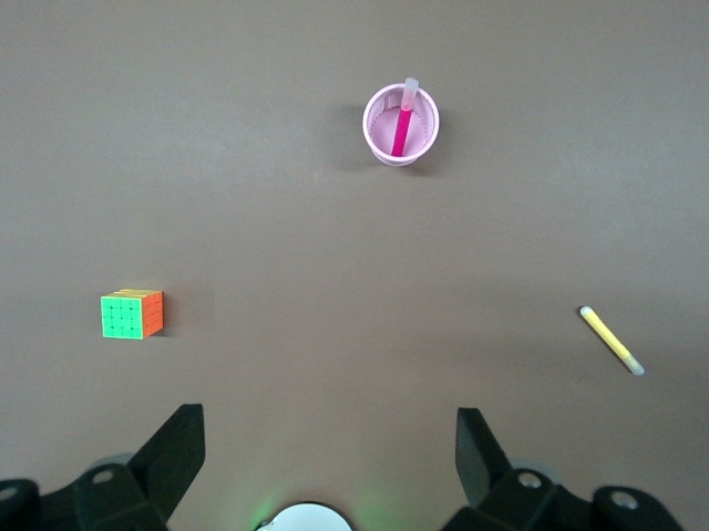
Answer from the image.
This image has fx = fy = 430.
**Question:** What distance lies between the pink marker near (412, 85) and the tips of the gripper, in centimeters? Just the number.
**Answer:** 42.8

